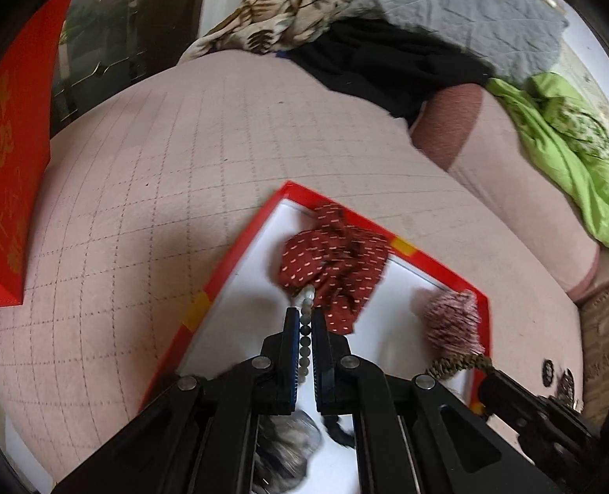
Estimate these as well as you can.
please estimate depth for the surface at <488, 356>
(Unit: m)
Its depth is about 0.173 m.
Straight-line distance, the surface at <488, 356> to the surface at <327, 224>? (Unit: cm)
Somewhere around 21.3 cm.
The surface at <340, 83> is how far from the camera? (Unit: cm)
40.6 cm.
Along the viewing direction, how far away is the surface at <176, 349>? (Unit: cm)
It's 11.9 cm away.
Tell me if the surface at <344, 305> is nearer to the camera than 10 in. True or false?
True
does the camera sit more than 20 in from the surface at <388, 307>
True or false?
False
